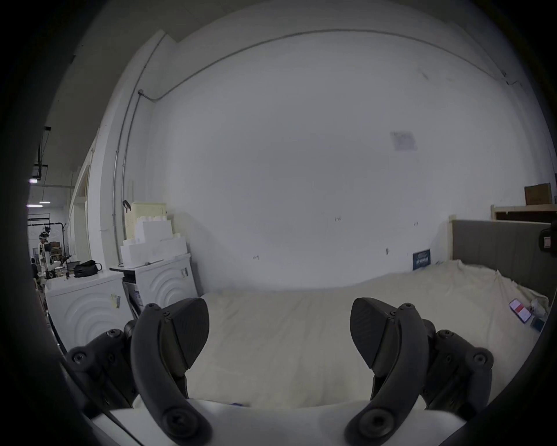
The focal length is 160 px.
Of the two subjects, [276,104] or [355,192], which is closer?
[355,192]

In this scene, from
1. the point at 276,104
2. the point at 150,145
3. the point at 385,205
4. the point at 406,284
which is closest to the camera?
the point at 406,284

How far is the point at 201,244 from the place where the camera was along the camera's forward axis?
1382 mm

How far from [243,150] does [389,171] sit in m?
1.151

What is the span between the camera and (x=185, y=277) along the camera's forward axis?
3.862 ft

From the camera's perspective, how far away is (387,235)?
1.003 meters

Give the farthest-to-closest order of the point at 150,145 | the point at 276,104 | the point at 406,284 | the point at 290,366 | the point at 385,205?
the point at 150,145 > the point at 276,104 > the point at 385,205 > the point at 406,284 > the point at 290,366

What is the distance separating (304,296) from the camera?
3.243 feet

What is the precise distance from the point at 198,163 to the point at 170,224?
0.620 metres

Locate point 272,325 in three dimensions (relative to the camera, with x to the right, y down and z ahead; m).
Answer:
(-0.029, 0.489, 0.688)

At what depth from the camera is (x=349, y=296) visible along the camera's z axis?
84.9 centimetres

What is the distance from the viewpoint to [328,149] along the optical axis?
3.560 ft

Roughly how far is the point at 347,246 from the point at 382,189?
0.482 metres

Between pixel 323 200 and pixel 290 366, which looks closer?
pixel 290 366

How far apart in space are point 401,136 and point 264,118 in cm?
112.8

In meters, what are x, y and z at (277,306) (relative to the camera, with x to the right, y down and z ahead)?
(-0.007, 0.490, 0.890)

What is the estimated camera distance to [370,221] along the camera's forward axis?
3.388ft

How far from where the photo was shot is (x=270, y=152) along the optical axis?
46.92 inches

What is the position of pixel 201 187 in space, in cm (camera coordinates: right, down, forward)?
(-70.6, -32.4, 136.3)

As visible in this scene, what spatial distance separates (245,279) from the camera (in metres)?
1.274

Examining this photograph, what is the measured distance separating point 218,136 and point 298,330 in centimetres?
157.1

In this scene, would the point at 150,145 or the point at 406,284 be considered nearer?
the point at 406,284

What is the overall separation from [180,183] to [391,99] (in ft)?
6.978
